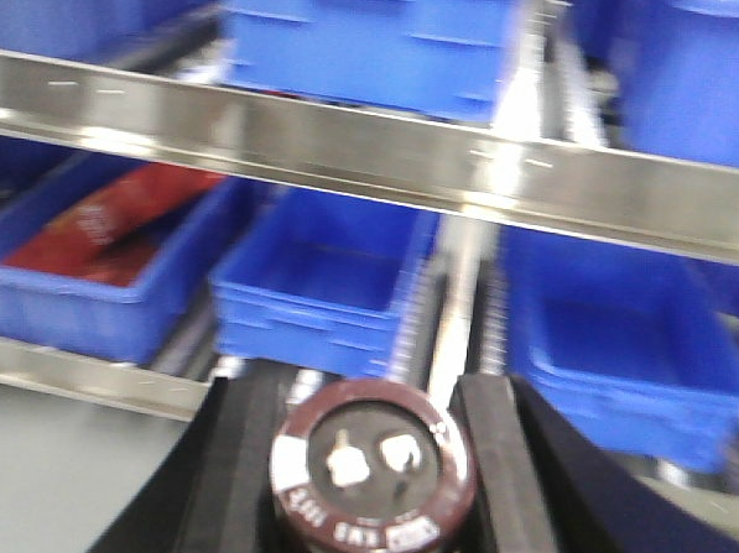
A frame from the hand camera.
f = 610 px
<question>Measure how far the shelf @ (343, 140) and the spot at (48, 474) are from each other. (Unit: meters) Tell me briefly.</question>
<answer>Straight-line distance, the shelf @ (343, 140) to the spot at (48, 474): 0.938 meters.</answer>
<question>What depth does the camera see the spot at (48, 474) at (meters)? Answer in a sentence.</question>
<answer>Seen from the camera, the spot at (48, 474) lies at a depth of 1.165 meters.</answer>
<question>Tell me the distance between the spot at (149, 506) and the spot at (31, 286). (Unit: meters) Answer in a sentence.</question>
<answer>The direct distance between the spot at (149, 506) and the spot at (31, 286) works out to 1.066 meters.</answer>
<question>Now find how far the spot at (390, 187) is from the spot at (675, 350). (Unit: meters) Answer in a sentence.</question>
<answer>Taking depth into account, the spot at (675, 350) and the spot at (390, 187) are 0.785 meters apart.</answer>
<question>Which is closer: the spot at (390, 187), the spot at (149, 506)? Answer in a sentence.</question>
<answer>Of the two, the spot at (390, 187) and the spot at (149, 506), the one nearest the camera is the spot at (149, 506).</answer>
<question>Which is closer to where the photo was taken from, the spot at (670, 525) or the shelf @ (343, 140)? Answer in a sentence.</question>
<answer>Checking the spot at (670, 525) against the shelf @ (343, 140), the one with less depth is the spot at (670, 525).</answer>
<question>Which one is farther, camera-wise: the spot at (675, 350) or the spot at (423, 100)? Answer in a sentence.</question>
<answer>Out of the spot at (675, 350) and the spot at (423, 100), the one further from the camera is the spot at (675, 350).</answer>
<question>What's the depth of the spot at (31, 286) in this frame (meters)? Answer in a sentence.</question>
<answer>From where the picture was taken, the spot at (31, 286) is about 1.009 meters away.</answer>
